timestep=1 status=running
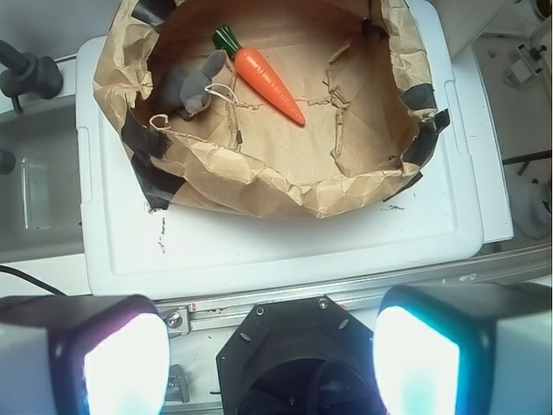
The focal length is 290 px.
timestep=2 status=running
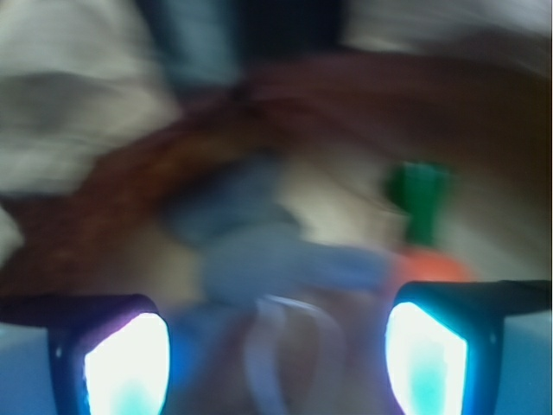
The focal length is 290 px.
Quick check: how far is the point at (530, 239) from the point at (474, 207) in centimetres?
2.6 cm.
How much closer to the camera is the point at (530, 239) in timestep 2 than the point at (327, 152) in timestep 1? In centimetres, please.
18.7 cm.
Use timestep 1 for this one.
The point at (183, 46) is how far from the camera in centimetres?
30.3 cm.
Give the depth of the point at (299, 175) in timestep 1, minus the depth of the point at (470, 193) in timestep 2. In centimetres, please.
17.6 cm.
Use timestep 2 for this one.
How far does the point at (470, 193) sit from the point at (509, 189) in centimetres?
1.6 cm.
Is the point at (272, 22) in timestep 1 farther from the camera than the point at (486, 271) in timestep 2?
Yes.
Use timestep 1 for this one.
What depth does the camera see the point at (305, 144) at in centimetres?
29.7 cm.
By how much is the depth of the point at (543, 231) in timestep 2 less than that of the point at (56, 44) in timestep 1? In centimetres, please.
21.1 cm.
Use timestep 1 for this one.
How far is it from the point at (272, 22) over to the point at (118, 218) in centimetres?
26.5 cm.
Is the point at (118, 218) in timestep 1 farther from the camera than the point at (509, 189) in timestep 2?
Yes.
